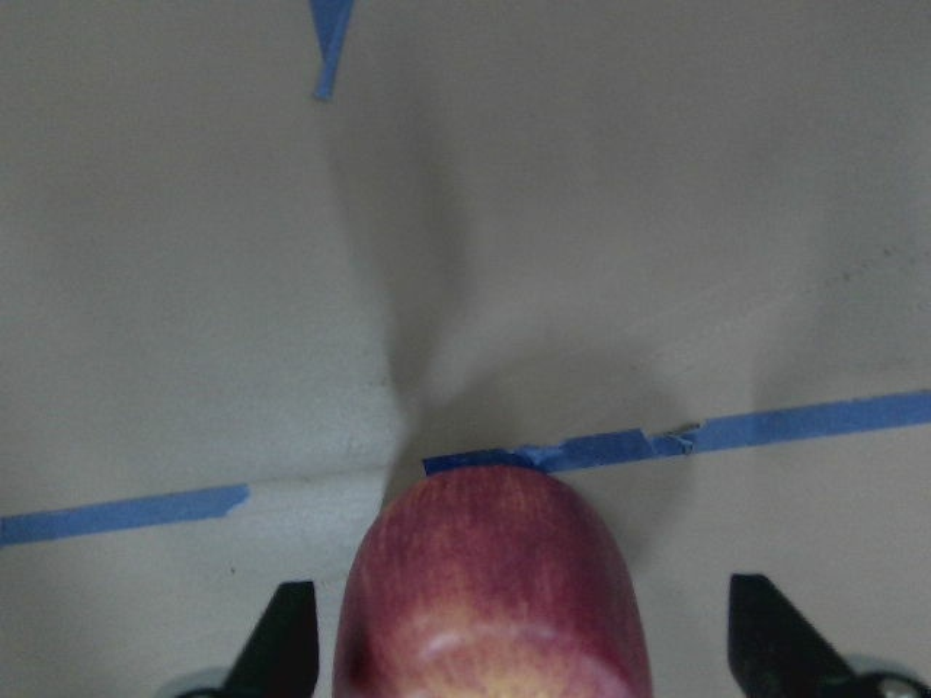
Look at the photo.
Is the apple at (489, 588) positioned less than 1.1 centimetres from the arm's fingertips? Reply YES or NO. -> NO
